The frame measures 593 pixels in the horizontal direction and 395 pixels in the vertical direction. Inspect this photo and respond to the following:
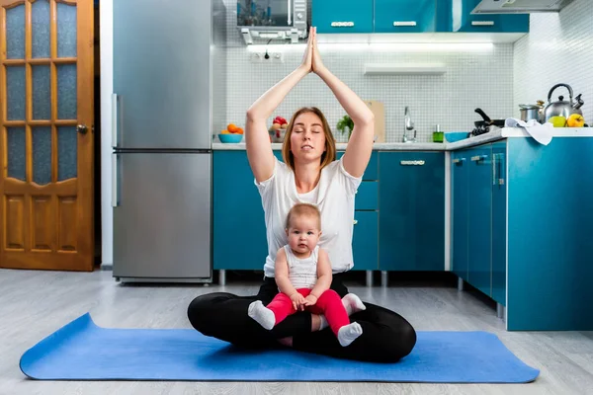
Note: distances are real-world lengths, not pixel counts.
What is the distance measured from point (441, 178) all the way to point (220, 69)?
166 cm

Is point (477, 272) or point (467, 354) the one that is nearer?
point (467, 354)

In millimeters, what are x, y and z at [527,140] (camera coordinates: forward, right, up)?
(2623, 996, 245)

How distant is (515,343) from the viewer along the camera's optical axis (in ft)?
7.93

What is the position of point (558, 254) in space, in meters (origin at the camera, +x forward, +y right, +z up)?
(2.61, 1.13, -0.24)

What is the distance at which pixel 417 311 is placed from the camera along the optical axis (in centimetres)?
306

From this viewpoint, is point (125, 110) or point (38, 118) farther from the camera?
point (38, 118)

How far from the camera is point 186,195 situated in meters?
3.81

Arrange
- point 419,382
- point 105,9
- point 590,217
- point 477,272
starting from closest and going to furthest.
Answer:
1. point 419,382
2. point 590,217
3. point 477,272
4. point 105,9

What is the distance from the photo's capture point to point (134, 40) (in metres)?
3.80

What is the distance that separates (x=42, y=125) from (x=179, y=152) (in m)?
1.47

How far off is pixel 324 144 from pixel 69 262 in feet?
9.66

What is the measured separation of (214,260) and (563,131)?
218cm

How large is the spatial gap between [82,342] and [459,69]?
3.25 m

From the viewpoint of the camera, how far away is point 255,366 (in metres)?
1.98

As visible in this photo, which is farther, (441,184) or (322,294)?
(441,184)

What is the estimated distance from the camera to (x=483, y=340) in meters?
2.37

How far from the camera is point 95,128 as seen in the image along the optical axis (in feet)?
15.8

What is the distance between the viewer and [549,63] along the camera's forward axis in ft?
12.1

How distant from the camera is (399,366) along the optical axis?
2.00 meters

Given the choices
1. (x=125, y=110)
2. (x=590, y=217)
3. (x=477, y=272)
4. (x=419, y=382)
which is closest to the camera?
(x=419, y=382)

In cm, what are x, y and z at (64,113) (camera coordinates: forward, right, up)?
(459, -175, 64)

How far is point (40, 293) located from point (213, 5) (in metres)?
2.06
